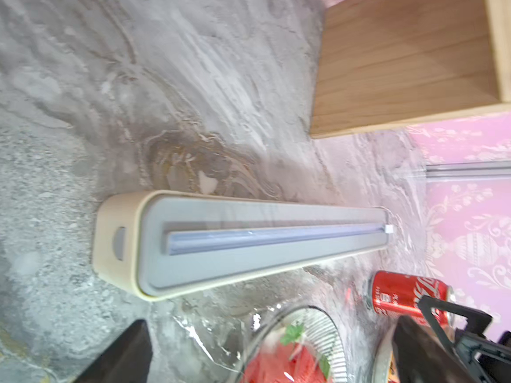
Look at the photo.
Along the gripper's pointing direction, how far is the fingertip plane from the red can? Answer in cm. 26.4 centimeters
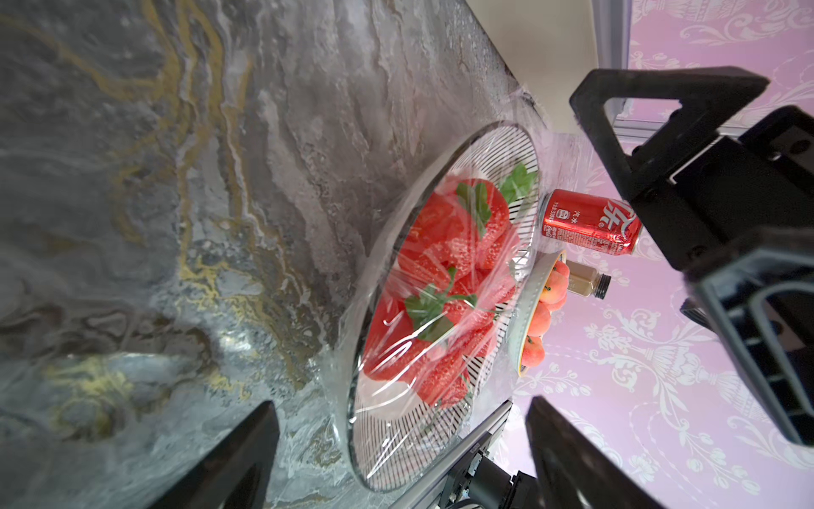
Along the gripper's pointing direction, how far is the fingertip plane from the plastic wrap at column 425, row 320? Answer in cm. 3.6 centimeters
